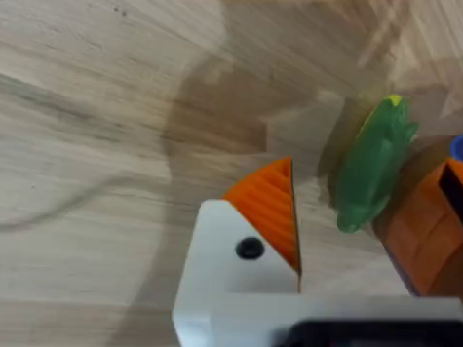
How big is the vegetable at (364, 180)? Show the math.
Physical size ~ 9.3 cm
Edges: (344, 232), (399, 96)
Size in pixels = sqrt((399 - 344)**2 + (232 - 96)**2) = 147 px
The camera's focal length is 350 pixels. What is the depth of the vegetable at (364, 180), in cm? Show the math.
Depth = focal length * physical size / size in pixels = 350 * 9.3 / 147 = 22.1 cm
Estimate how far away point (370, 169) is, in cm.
21.4
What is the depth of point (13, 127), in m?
0.156
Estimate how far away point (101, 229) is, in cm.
20.4
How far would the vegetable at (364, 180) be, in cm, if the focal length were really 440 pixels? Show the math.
Depth = focal length * physical size / size in pixels = 440 * 9.3 / 147 = 27.8 cm
